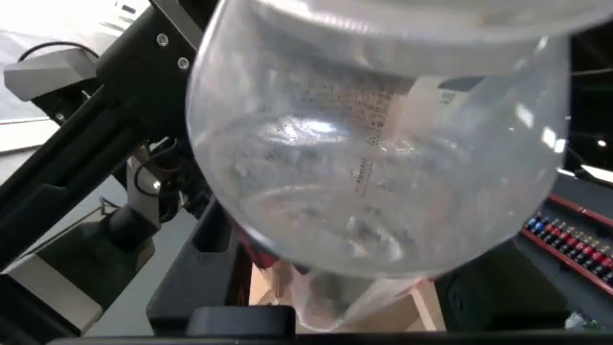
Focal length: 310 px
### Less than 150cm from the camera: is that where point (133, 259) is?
Yes

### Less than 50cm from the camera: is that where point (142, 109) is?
Yes

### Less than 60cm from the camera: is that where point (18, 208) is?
Yes

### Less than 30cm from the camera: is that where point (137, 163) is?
No

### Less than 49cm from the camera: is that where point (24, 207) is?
Yes

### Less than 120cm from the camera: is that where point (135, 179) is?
Yes

